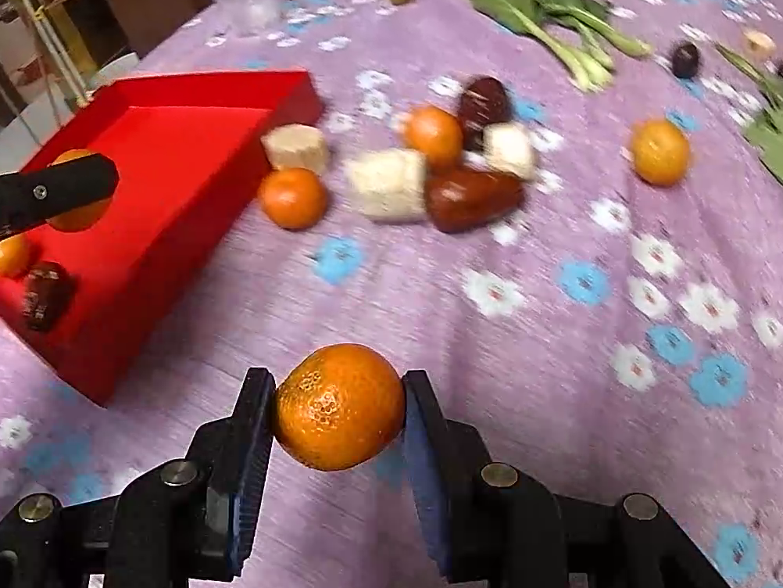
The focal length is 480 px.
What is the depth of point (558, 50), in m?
0.28
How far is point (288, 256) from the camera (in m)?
0.24
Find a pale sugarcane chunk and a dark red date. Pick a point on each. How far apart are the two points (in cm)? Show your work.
Pale sugarcane chunk: pixel (294, 146), depth ~ 26.3 cm
Dark red date: pixel (47, 295), depth ~ 24.9 cm
Difference in the image plane ~ 17.1 cm
Depth difference = 26.3 - 24.9 = 1.4 cm
Distance = sqrt(difference in the image plane**2 + depth difference**2) = sqrt(17.1**2 + 1.4**2) = 17.2 cm
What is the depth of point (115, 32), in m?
1.95
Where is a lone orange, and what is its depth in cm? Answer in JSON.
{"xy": [660, 152], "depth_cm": 18.8}
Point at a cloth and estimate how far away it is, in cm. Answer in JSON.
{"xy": [268, 281], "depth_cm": 23.4}
